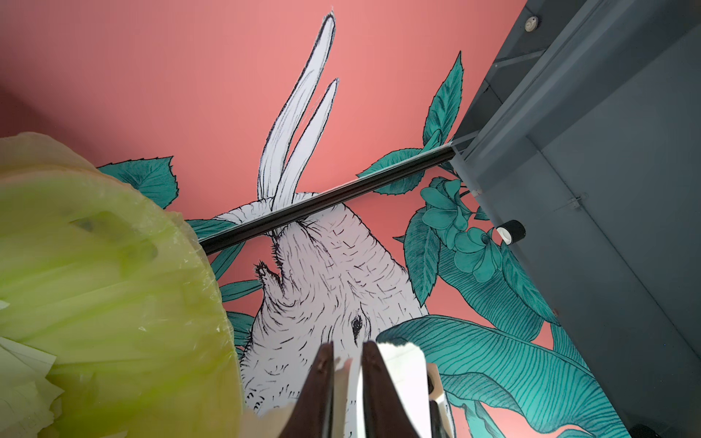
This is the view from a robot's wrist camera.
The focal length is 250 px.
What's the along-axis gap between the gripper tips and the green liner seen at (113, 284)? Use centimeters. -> 12.6cm
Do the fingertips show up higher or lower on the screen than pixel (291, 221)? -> Lower
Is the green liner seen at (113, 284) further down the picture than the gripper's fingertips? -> No
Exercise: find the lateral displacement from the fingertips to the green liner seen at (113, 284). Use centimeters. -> Left 22.9cm
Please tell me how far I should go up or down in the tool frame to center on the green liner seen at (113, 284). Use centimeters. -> Down 8.2cm
